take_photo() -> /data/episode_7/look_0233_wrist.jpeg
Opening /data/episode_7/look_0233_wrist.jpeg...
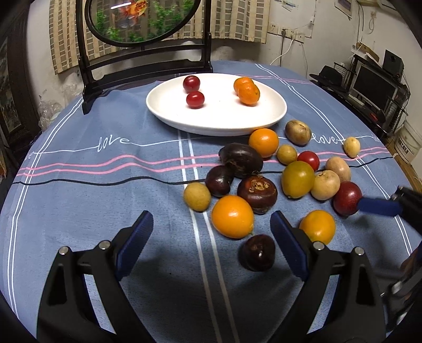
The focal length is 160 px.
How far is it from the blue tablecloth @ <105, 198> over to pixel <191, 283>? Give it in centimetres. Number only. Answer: 12.9
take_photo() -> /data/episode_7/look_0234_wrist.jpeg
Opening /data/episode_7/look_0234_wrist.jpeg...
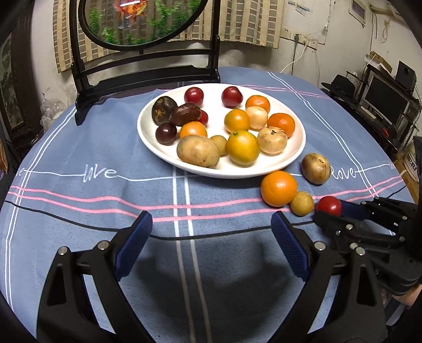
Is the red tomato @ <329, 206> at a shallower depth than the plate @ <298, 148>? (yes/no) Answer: yes
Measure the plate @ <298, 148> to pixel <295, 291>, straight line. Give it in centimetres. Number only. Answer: 16.8
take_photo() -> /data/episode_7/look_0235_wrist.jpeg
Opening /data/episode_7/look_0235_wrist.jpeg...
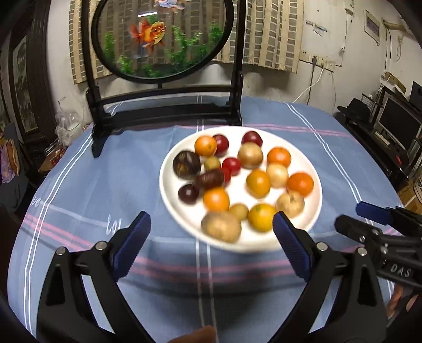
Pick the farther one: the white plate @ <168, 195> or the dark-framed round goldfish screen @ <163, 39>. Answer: dark-framed round goldfish screen
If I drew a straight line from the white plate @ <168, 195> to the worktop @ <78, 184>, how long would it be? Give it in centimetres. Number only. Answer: 20.3
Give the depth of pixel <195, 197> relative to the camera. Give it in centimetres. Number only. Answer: 20.9
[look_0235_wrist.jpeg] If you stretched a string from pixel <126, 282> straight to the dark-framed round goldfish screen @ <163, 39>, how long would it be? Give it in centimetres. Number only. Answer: 40.5
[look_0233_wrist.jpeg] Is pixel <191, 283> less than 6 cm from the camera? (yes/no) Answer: no
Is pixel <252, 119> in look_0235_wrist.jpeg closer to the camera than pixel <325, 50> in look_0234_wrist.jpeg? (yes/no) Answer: yes
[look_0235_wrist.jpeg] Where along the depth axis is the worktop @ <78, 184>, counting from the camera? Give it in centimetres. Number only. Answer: 23.7
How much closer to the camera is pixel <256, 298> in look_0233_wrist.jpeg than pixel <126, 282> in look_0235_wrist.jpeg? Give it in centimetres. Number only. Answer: 4.2
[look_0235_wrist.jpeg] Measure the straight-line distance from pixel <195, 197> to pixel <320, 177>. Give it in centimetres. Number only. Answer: 24.1
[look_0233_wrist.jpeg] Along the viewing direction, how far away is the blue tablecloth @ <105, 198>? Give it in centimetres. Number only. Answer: 15.4
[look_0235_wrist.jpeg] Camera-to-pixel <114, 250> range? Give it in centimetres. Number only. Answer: 6.6
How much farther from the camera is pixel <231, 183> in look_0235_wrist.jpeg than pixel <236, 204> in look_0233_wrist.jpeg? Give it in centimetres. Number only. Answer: 12.8
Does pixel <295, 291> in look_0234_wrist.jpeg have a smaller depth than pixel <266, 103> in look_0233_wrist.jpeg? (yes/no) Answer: yes
